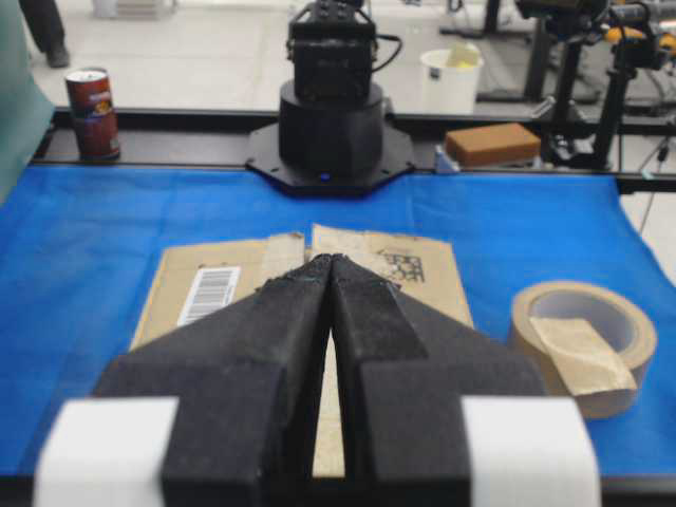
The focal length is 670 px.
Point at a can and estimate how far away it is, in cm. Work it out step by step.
Position in the image: (93, 111)
Edges: (86, 69), (100, 161)
Size in pixels = sqrt((100 - 86)**2 + (161 - 69)**2) = 93 px
Real size ~ 11.8 cm
Distance = focal length * real size / size in pixels = 670 * 11.8 / 93 = 85.0 cm
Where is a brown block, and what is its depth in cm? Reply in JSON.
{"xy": [491, 143], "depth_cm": 85.1}
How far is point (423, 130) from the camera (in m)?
0.952
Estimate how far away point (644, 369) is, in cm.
48.0
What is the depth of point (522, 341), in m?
0.501
